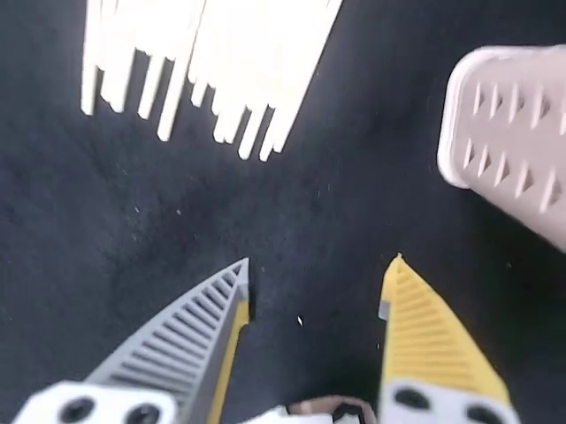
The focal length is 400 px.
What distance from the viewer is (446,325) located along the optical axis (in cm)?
9.9

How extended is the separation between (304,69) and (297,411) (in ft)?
0.71

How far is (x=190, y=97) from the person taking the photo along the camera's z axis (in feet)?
0.70

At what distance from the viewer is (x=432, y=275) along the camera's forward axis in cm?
24.5

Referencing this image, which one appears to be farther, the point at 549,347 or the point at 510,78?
the point at 549,347

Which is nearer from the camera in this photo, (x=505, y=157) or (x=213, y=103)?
(x=505, y=157)

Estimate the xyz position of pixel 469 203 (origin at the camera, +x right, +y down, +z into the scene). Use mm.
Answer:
(111, -2, 229)

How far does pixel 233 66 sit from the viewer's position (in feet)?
0.68

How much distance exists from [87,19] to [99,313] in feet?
0.56

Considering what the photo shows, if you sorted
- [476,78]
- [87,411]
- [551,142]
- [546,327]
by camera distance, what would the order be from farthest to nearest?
[546,327], [476,78], [551,142], [87,411]

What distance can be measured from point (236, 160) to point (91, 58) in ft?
0.29

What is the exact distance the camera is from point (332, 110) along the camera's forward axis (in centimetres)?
21.4

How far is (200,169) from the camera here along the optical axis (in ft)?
0.74

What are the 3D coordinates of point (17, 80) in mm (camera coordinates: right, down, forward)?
(-135, -66, 213)

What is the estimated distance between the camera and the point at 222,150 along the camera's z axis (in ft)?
0.73

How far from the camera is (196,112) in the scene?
0.21 meters

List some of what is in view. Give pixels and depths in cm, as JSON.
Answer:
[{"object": "chopsticks", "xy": [204, 62], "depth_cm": 20.6}]

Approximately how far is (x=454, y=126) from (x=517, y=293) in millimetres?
117
